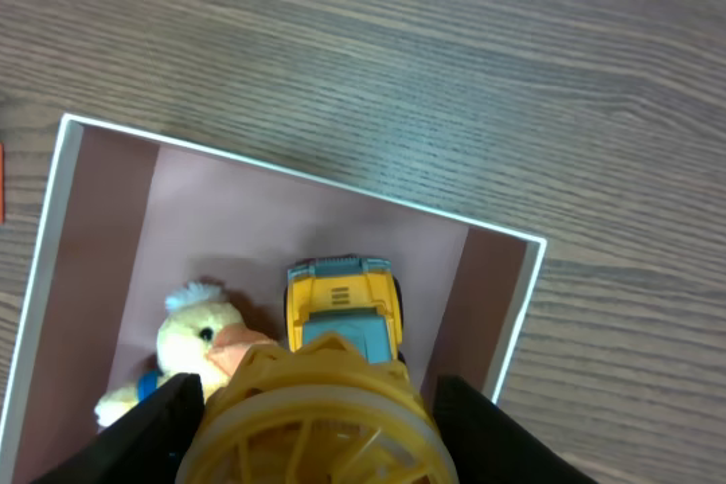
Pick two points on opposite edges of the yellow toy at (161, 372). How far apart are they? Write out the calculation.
True size ≈ 8.5 cm
Endpoints: (104, 425), (233, 307)
Size in the image = √((233 − 104)² + (425 − 307)²) = 175 px
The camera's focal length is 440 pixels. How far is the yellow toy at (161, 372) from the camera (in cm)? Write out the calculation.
Depth = focal length × true size / size in the image = 440 × 8.5 / 175 = 21.4 cm
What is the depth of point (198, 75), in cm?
25.5
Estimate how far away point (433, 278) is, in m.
0.258
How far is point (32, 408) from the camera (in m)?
0.195
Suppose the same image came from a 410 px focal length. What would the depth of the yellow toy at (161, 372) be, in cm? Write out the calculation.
Depth = focal length × true size / size in the image = 410 × 8.5 / 175 = 19.9 cm
